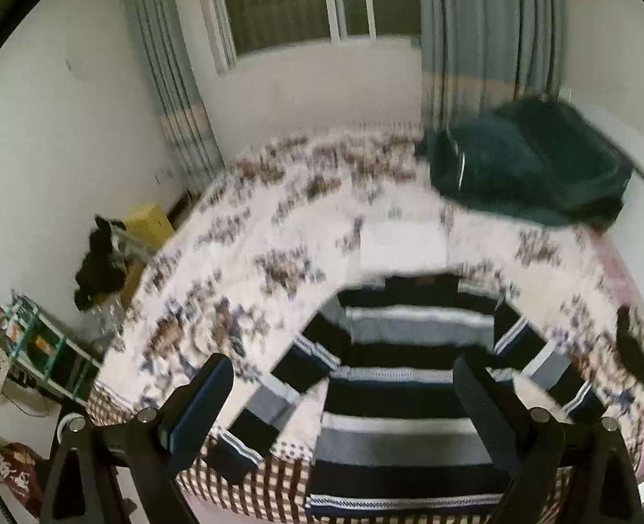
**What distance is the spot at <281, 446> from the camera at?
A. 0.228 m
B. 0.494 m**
B. 0.494 m

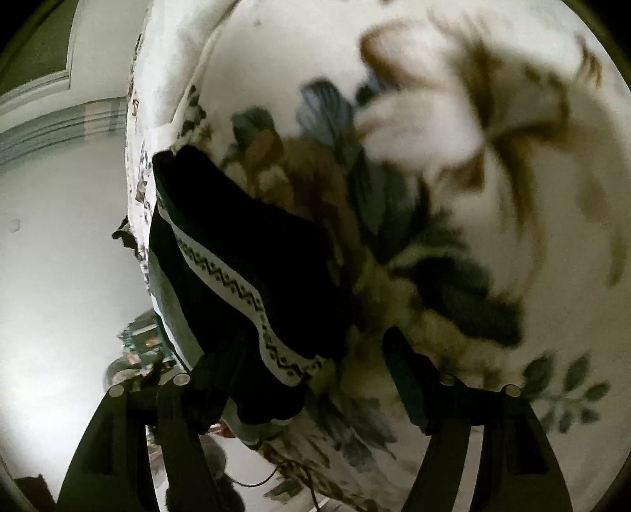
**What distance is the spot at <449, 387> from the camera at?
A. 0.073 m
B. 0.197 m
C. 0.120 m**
A. 0.073 m

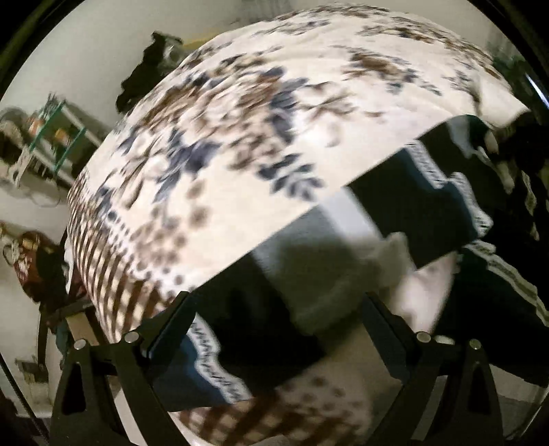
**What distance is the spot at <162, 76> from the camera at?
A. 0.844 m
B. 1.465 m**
A. 0.844 m

